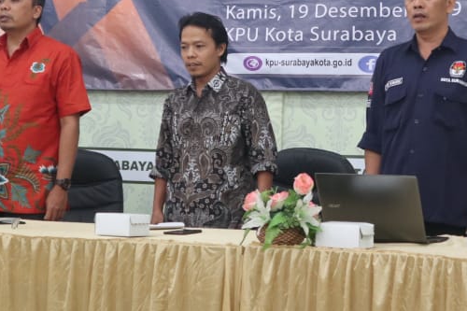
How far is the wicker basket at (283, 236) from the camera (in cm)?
238.1
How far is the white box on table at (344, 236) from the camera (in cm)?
235.5
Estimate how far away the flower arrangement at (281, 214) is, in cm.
238.5
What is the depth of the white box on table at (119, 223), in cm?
256.8
